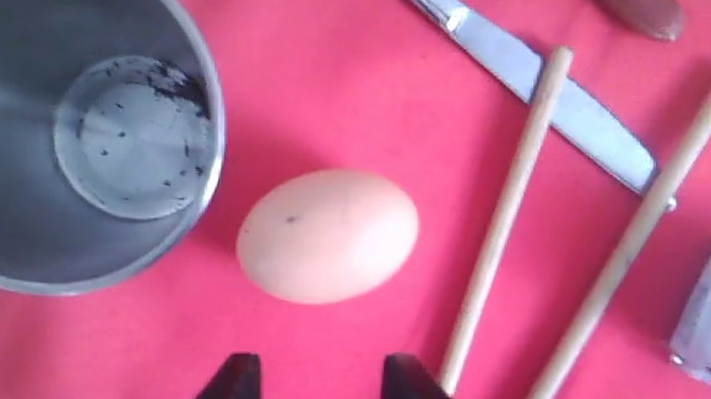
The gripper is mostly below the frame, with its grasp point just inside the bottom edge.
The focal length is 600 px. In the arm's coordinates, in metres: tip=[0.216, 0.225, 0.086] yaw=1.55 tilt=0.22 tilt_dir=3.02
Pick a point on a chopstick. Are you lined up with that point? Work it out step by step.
Chopstick: pixel (668, 180)
Spot straight below the gripper: (308, 304)
Error right in the image ≈ 0.124 m
Error up in the image ≈ 0.039 m
Image right, in the arm's axes = (cos(yaw), sin(yaw)) = (cos(1.55), sin(1.55)) = (0.021, 1.000)
Image up, in the arm's axes = (-sin(yaw), cos(yaw)) = (-1.000, 0.021)
Move = error right * image right + error up * image up = 0.124 * (0.021, 1.000) + 0.039 * (-1.000, 0.021) = (-0.036, 0.125) m
Goal = tip + move = (0.216, 0.225) + (-0.036, 0.125) = (0.180, 0.350) m
Distance to move = sqrt((-0.036)^2 + 0.125^2) = 0.130 m
Lined up (within 0.02 m)? 0.130 >= 0.02, so no
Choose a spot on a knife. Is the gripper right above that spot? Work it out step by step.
Knife: pixel (584, 121)
Spot straight below the gripper: (308, 304)
Error right in the image ≈ 0.096 m
Error up in the image ≈ 0.058 m
Image right, in the arm's axes = (cos(yaw), sin(yaw)) = (cos(1.55), sin(1.55)) = (0.021, 1.000)
Image up, in the arm's axes = (-sin(yaw), cos(yaw)) = (-1.000, 0.021)
Move = error right * image right + error up * image up = 0.096 * (0.021, 1.000) + 0.058 * (-1.000, 0.021) = (-0.056, 0.097) m
Goal = tip + move = (0.216, 0.225) + (-0.056, 0.097) = (0.160, 0.322) m
Distance to move = sqrt((-0.056)^2 + 0.097^2) = 0.112 m
Lined up (within 0.02 m)? 0.112 >= 0.02, so no
